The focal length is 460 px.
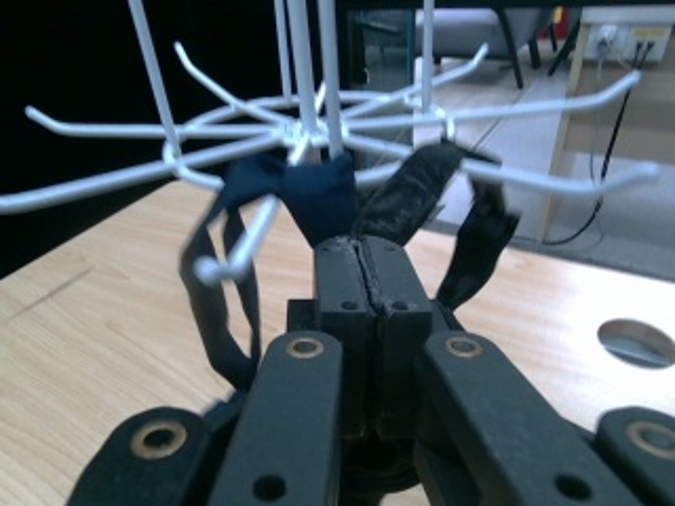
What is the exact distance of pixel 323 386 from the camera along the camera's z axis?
0.206 ft

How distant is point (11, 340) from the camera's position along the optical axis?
378mm

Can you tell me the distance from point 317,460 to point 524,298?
0.36 meters

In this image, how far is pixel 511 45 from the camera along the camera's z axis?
2748 millimetres

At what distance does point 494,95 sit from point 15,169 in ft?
8.75

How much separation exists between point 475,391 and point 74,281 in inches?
18.49

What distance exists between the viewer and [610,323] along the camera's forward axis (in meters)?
0.35

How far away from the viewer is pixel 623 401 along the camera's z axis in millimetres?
296

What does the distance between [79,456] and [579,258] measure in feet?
4.88

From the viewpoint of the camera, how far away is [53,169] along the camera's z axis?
0.85 m

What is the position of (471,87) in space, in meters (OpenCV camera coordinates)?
(0.867, -1.076, 3.003)

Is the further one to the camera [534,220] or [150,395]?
[534,220]

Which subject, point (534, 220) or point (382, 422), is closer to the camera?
point (382, 422)

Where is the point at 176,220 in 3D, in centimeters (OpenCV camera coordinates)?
(-18.9, -3.8, 52.9)

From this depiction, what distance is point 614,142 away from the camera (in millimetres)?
1264

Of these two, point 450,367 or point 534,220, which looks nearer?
point 450,367

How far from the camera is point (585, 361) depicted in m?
0.32
